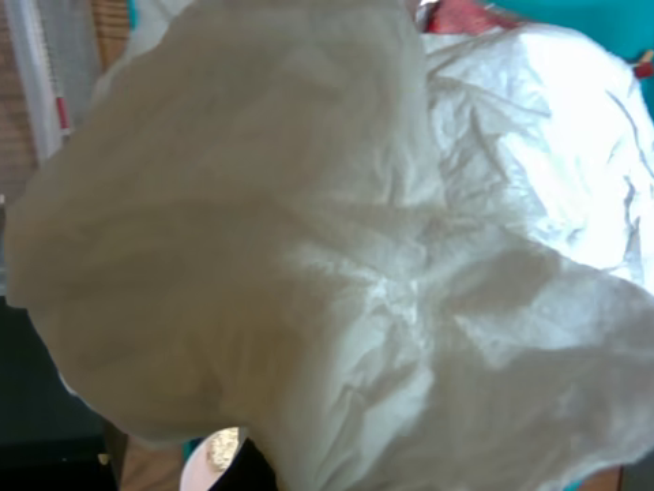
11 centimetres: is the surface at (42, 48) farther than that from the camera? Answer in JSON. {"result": true}
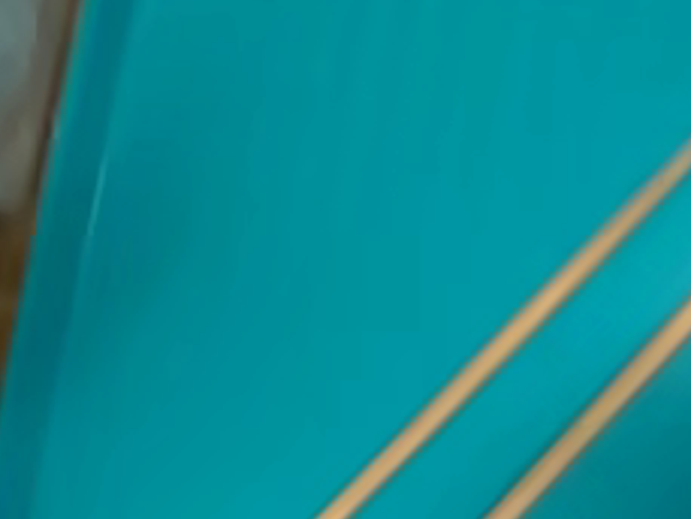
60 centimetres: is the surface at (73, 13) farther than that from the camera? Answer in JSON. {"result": false}
